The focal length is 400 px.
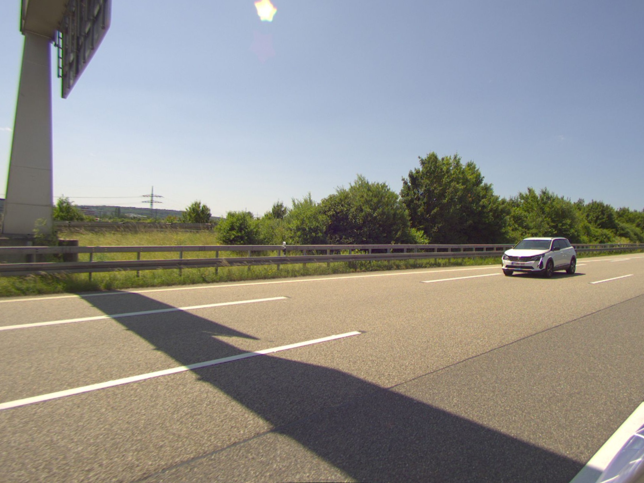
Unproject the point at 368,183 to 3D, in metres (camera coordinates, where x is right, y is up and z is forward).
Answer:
(2.80, 3.34, 23.73)

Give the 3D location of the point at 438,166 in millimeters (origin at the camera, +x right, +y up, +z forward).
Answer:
(8390, 5150, 28424)

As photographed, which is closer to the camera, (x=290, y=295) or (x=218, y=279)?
(x=290, y=295)

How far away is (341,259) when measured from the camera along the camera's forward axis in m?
17.8

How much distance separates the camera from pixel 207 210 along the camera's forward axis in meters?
45.9

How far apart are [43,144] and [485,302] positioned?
44.9 ft

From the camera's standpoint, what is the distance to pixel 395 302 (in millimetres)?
9433

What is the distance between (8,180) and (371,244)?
15.9m

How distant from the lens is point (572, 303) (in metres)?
9.43

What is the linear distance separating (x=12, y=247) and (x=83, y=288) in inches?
114

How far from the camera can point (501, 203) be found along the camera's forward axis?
3059 centimetres

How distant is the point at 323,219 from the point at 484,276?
27.9 ft

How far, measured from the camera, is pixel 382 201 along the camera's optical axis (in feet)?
76.5

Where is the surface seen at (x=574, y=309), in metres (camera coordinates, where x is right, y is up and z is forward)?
(5.45, -1.42, 8.59)

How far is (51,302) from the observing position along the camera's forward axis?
9178mm

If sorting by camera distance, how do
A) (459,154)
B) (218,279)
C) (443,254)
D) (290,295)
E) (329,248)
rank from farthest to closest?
(459,154)
(443,254)
(329,248)
(218,279)
(290,295)

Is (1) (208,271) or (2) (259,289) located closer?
(2) (259,289)

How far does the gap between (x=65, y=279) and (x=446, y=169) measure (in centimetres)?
2506

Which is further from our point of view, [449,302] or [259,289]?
[259,289]

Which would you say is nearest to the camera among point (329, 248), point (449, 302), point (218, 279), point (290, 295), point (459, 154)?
point (449, 302)

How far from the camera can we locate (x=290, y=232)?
68.9ft

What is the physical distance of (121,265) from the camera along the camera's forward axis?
12150mm

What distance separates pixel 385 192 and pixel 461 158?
35.7ft
